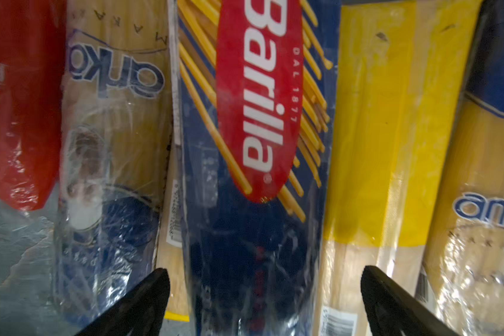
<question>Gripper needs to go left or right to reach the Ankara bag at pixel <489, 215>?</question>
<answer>right</answer>
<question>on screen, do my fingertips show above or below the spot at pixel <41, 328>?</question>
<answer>above</answer>
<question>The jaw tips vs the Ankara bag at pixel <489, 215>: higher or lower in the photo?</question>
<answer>lower</answer>
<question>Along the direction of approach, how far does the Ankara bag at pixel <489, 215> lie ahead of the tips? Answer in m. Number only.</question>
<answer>0.041</answer>
